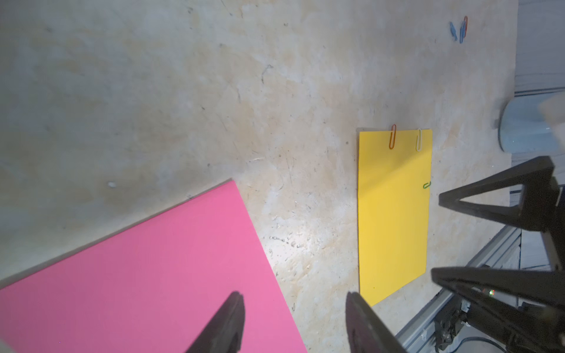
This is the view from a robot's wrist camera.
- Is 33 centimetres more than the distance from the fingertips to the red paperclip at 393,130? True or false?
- True.
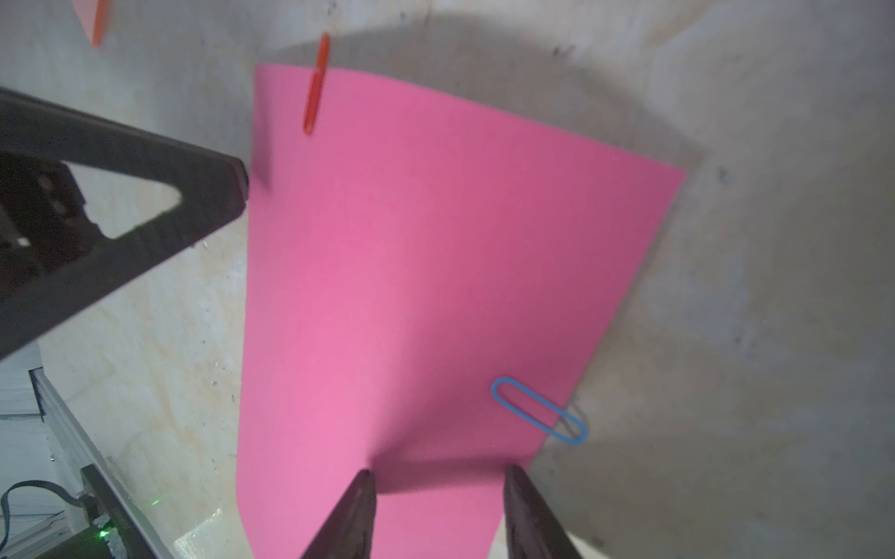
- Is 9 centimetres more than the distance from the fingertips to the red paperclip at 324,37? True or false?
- False.
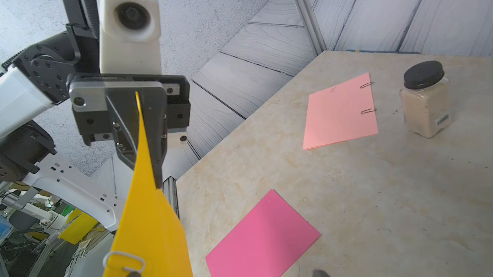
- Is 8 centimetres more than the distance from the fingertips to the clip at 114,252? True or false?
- True.
